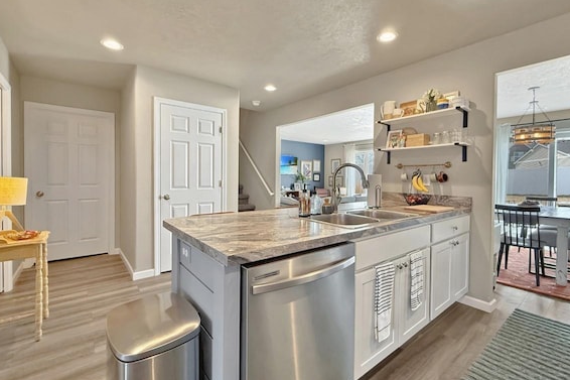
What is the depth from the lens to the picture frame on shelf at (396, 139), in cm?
301.0
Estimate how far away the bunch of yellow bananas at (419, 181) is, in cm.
293.2
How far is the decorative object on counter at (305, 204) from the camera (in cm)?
200.0
